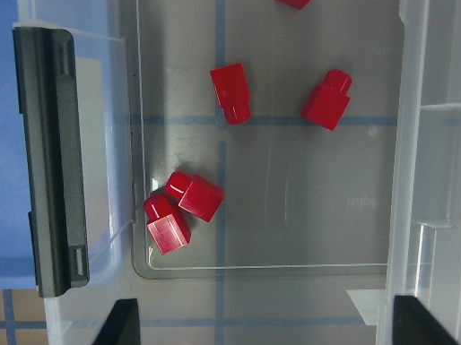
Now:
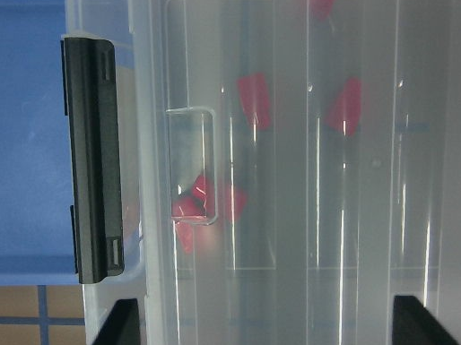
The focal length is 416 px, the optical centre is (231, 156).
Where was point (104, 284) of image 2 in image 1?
[68, 296]
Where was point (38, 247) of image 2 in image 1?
[1, 249]
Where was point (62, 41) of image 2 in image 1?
[13, 31]
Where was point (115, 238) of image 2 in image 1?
[78, 247]
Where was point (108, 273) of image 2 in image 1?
[72, 285]
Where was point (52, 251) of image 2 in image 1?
[17, 252]
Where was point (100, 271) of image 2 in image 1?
[63, 283]
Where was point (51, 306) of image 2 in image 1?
[18, 310]
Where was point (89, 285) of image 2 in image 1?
[50, 299]
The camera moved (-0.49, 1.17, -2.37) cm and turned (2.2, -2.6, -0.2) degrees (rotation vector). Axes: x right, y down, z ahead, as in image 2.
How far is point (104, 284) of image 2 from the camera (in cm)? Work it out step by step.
Match in image 1: (68, 296)
Lens distortion: small
Corrected for the turn = (68, 296) rotated by (-2.2, 2.6, 0.2) degrees = (87, 311)
Disparity in y = 311 - 284 = 27 px
Pixels from centre = 311 - 156 = 155 px
Depth = (focal length * move down - pixels from centre * move ahead) / disparity = (416 * 1.17 - 155 * (-2.37)) / 27 = (486.72 - (-367.35)) / 27 = 854.07 / 27 = 31.6 cm
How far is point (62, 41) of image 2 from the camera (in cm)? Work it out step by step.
Match in image 1: (13, 31)
Lens distortion: small
Corrected for the turn = (13, 31) rotated by (-2.2, 2.6, 0.2) degrees = (39, 50)
Disparity in x = 39 - 62 = -23 px
Pixels from centre = 39 - 231 = -192 px
Depth = (focal length * move right - pixels from centre * move ahead) / disparity = (416 * (-0.49) - (-192) * (-2.37)) / (-23) = (-203.84 - 455.04) / (-23) = -658.88 / (-23) = 28.6 cm
